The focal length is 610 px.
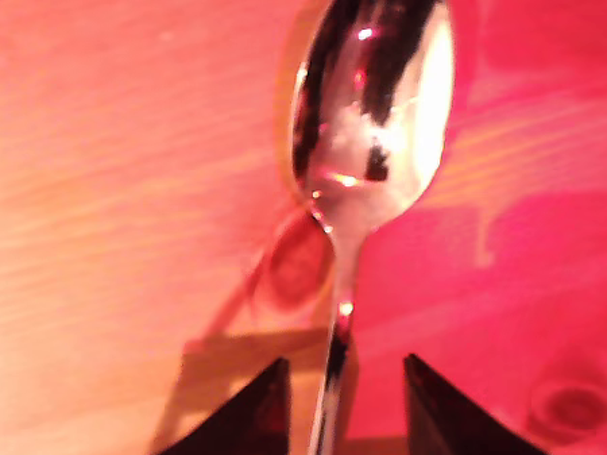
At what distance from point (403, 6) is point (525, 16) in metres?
0.042

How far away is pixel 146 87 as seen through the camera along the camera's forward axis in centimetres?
15.8

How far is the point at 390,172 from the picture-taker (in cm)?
15.1

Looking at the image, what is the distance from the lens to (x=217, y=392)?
0.161m

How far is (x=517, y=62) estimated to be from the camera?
16.3 cm

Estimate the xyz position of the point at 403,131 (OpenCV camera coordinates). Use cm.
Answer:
(2.5, -2.3, 14.9)

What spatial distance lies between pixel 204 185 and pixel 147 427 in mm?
65

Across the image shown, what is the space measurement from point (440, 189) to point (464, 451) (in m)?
0.088

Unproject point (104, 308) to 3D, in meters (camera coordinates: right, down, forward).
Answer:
(-0.051, 0.021, 0.159)

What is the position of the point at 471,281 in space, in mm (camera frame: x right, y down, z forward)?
(46, 15, 165)

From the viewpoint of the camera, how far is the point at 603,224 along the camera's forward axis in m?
0.167

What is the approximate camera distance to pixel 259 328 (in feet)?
0.530

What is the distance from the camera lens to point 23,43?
6.12 inches

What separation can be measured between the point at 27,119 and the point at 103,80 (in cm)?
2.1

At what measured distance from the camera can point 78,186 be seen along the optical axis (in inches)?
6.20

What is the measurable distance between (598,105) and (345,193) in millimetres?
75

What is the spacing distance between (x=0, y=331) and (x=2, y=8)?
8.0 centimetres

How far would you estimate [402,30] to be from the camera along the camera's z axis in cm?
14.3
